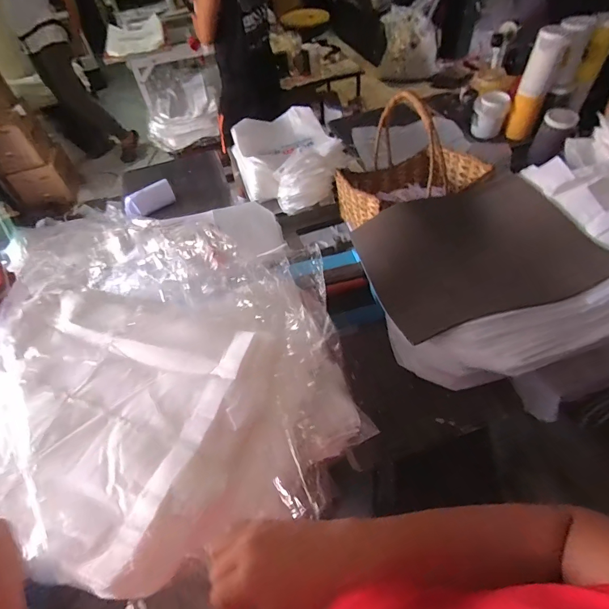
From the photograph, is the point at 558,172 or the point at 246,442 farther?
the point at 558,172

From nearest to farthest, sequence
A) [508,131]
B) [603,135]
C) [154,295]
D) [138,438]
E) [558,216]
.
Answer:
[138,438] < [154,295] < [558,216] < [603,135] < [508,131]

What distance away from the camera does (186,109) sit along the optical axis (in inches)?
92.99

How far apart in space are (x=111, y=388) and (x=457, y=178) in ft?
3.39

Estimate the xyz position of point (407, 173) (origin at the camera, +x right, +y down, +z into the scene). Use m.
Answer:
(0.352, -0.446, 1.245)

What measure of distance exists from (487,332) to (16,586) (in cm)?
71.4

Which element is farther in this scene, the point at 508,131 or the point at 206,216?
the point at 508,131

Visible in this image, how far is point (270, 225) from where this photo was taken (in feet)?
3.76

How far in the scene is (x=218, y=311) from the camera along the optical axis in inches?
23.87

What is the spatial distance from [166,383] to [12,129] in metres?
2.46

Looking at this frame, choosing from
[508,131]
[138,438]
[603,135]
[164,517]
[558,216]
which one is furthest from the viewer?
[508,131]

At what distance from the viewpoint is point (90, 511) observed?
1.404 feet

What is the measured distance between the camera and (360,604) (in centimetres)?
37.2

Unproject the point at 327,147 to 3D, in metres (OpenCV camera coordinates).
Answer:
(0.075, -0.515, 1.202)

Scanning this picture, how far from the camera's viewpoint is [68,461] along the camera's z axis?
47.7cm

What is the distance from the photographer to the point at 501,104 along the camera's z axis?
130.5 centimetres

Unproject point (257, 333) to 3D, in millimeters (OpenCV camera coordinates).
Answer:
(-75, 47, 585)

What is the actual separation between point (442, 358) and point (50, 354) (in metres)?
0.70

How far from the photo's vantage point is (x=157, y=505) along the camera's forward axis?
0.43 metres

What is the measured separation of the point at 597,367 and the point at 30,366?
46.03 inches

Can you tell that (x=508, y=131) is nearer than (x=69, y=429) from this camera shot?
No

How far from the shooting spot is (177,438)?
19.45 inches

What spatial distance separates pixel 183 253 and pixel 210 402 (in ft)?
0.87
